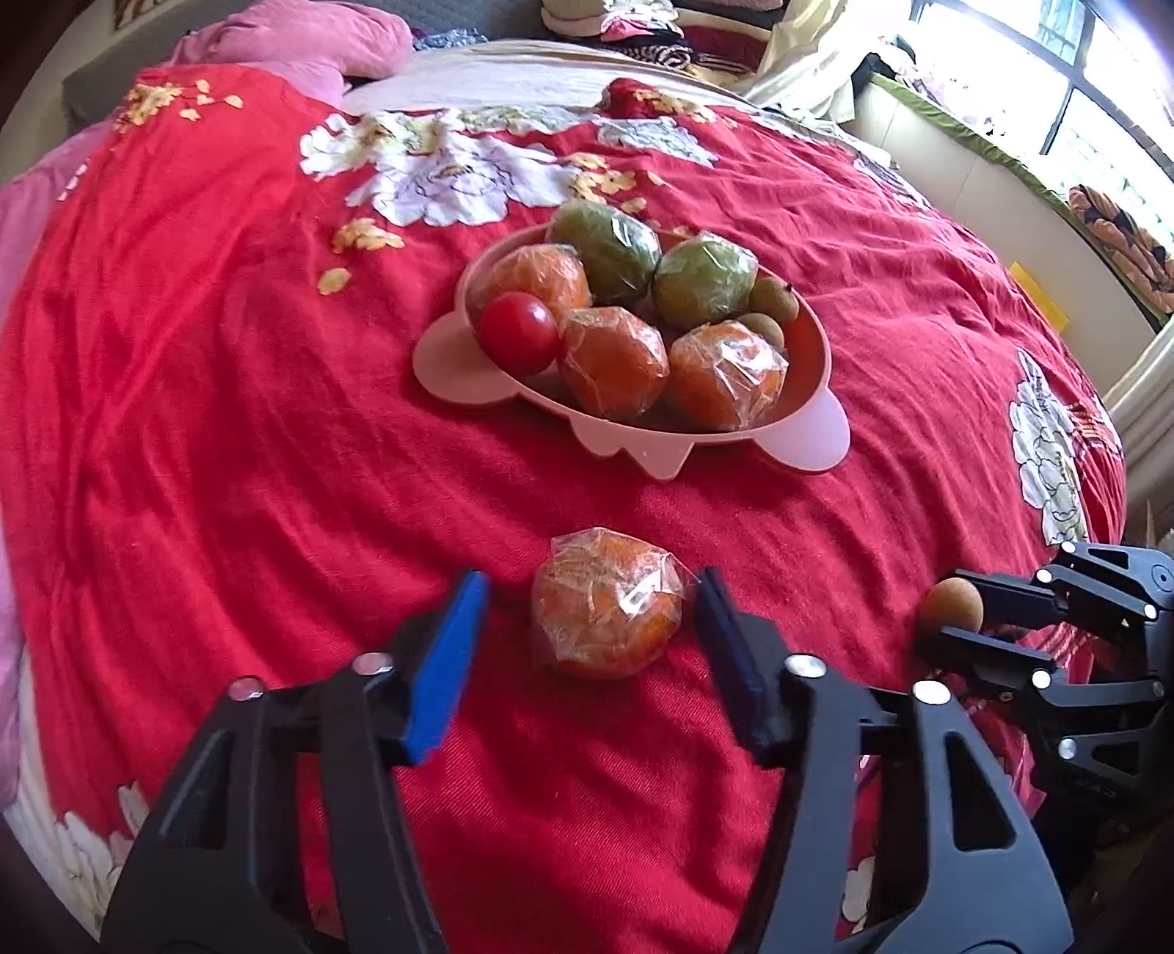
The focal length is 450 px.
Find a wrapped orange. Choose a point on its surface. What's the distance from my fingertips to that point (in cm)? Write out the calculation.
Where the fingertips would meet: at (585, 586), depth ≈ 13.1 cm
Wrapped orange: at (604, 620), depth ≈ 9.8 cm
Ahead = object depth - fingertip depth = 9.8 - 13.1 = -3.3 cm
Right of the fingertips ≈ 0.4 cm
Down from the fingertips ≈ -0.1 cm
Distance = sqrt(ahead^2 + right^2 + down^2) = sqrt((-3.3)^2 + 0.4^2 + (-0.1)^2) = 3.3 cm
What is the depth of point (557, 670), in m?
0.100
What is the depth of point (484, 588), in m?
0.114
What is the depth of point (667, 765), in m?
0.100
